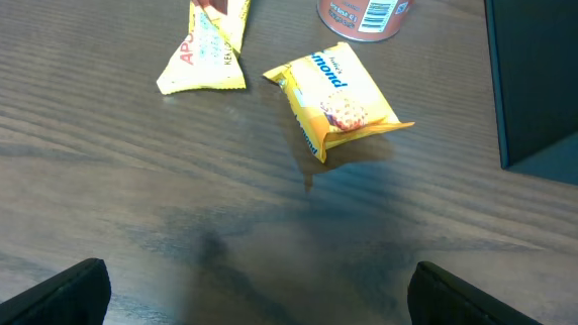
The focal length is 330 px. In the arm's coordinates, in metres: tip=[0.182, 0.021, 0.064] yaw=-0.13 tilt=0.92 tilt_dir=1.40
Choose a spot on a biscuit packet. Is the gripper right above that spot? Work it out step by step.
Biscuit packet: at (338, 99)
Where the gripper would land: (247, 297)
Offset right in the image ≈ 0.050 m
Offset up in the image ≈ 0.104 m
Image right, in the arm's axes = (cos(yaw), sin(yaw)) = (cos(-0.13), sin(-0.13)) = (0.992, -0.130)
Image up, in the arm's axes = (-sin(yaw), cos(yaw)) = (0.130, 0.992)
Move = offset right × image right + offset up × image up = 0.050 × (0.992, -0.130) + 0.104 × (0.130, 0.992) = (0.063, 0.097) m
Target = tip + move = (0.182, 0.021) + (0.063, 0.097) = (0.245, 0.118) m
Distance to move = √(0.063² + 0.097²) = 0.116 m
Lined up (within 0.02 m)? 0.116 ≥ 0.02, so no
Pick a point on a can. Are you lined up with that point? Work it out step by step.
Can: at (367, 4)
Where the gripper would land: (247, 297)
Offset right in the image ≈ 0.075 m
Offset up in the image ≈ 0.176 m
Image right, in the arm's axes = (cos(yaw), sin(yaw)) = (cos(-0.13), sin(-0.13)) = (0.992, -0.130)
Image up, in the arm's axes = (-sin(yaw), cos(yaw)) = (0.130, 0.992)
Move = offset right × image right + offset up × image up = 0.075 × (0.992, -0.130) + 0.176 × (0.130, 0.992) = (0.097, 0.165) m
Target = tip + move = (0.182, 0.021) + (0.097, 0.165) = (0.279, 0.186) m
Distance to move = √(0.097² + 0.165²) = 0.191 m
Lined up (within 0.02 m)? 0.191 ≥ 0.02, so no
